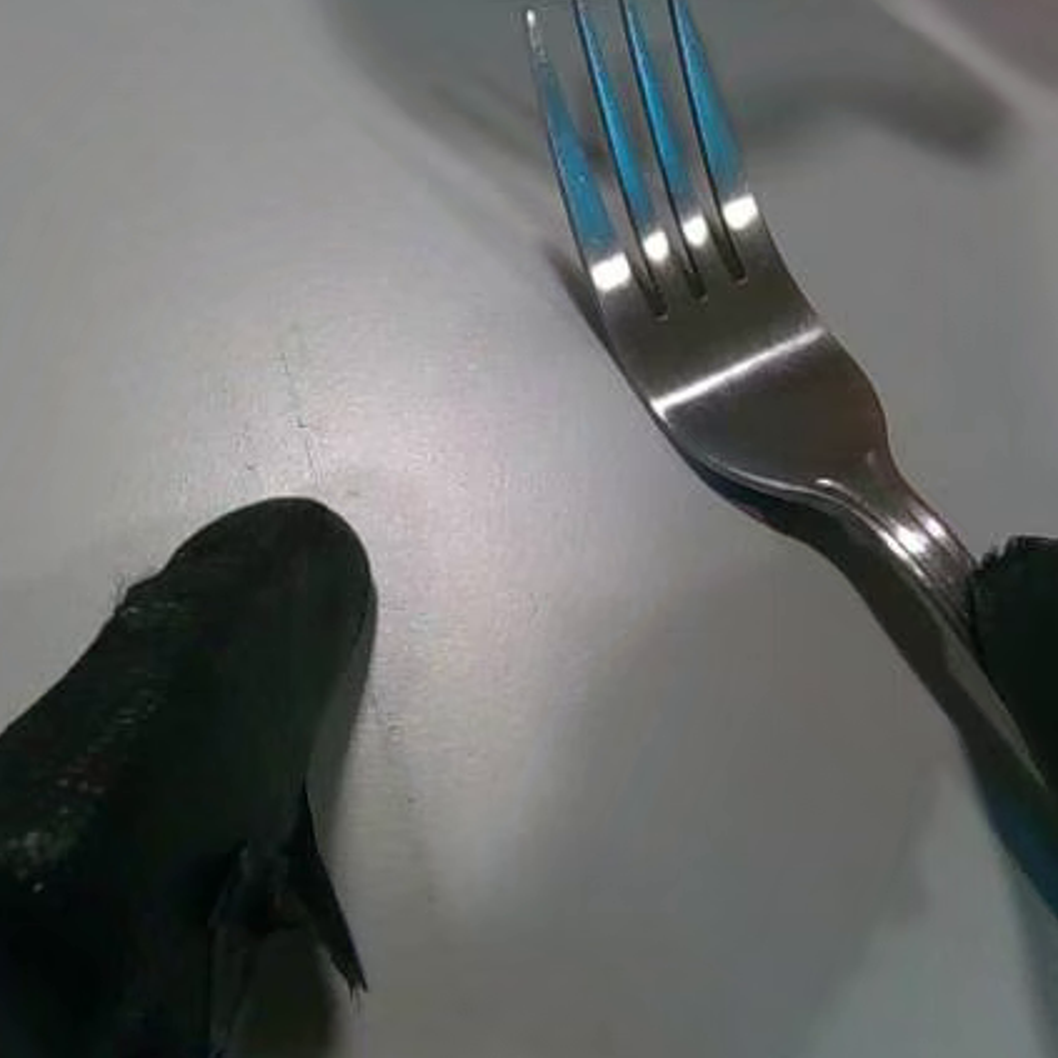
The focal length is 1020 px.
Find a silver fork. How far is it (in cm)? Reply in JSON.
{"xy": [719, 341], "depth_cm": 11.6}
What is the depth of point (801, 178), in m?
0.137
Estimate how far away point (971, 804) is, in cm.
10.2
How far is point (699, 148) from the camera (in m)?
0.124
